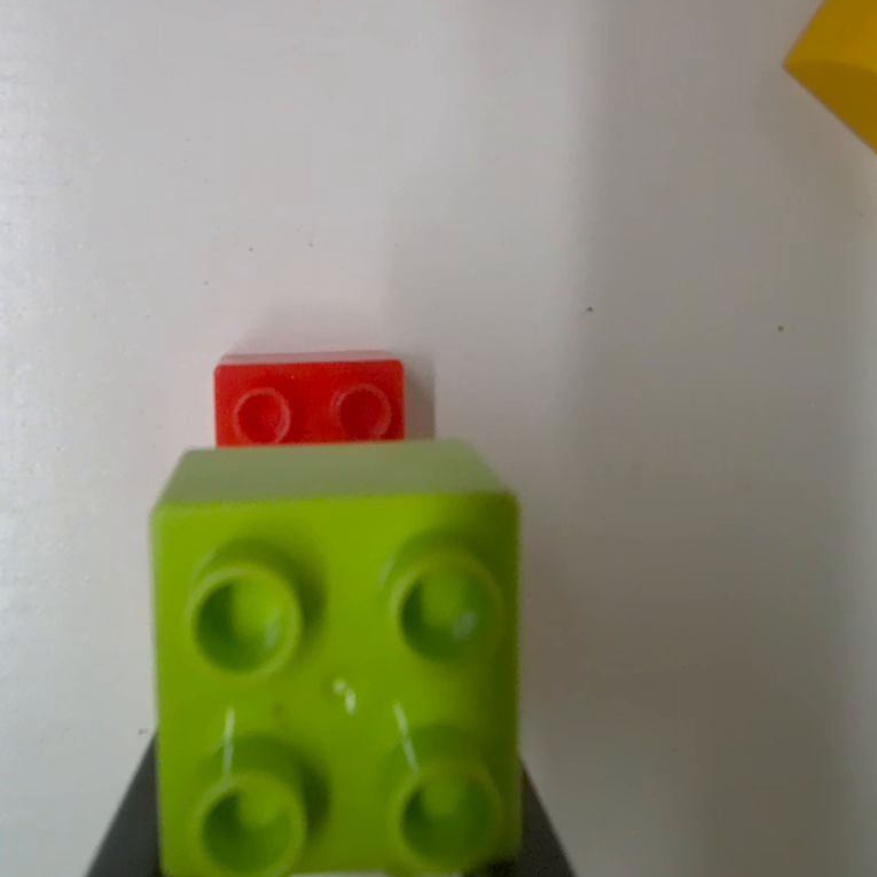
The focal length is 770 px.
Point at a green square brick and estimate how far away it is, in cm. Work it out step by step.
Position in the image: (338, 555)
Edge pixels: (157, 667), (516, 659)
Size in the image = √((516 − 157)² + (667 − 659)²) = 359 px
Physical size ≈ 3.1 cm
Depth = focal length × physical size ÷ size in the image = 770 × 3.1 ÷ 359 = 6.6 cm
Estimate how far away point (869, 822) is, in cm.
16.4
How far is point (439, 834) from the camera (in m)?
0.07
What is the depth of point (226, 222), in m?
0.14
